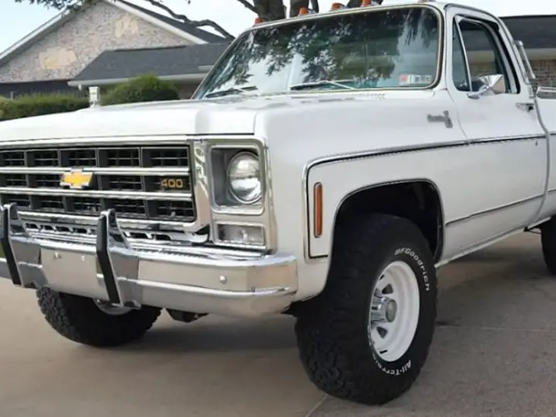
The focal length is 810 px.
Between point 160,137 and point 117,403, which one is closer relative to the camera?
point 160,137

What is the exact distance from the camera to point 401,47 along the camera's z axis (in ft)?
15.4

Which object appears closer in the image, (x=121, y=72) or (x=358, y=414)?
(x=358, y=414)

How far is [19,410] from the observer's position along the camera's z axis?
4.09 m

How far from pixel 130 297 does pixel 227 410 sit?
2.80 ft

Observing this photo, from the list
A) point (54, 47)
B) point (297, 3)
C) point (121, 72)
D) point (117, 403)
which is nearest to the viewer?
point (117, 403)

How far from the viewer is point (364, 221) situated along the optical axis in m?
3.70

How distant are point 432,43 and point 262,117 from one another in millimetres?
1819

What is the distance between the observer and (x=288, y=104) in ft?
12.0

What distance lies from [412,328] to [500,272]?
328cm

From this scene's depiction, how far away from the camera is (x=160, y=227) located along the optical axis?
11.5 ft

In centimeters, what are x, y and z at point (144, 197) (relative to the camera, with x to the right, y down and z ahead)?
(-58, -5, 352)

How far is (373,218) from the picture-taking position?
3733mm

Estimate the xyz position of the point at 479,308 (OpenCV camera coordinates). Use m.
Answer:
(1.43, 0.71, 5.73)

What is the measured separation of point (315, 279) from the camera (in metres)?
3.31

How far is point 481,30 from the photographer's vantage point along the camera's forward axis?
17.8 feet

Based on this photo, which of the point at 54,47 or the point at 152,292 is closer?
the point at 152,292

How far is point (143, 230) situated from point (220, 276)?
0.58 meters

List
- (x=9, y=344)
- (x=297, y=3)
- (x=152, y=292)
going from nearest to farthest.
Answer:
(x=152, y=292) < (x=9, y=344) < (x=297, y=3)

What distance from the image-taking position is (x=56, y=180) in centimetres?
393

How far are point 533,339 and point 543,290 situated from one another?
1400 mm

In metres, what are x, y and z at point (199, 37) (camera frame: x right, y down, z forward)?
(-2.68, -5.88, 27.80)

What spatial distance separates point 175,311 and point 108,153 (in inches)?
33.2
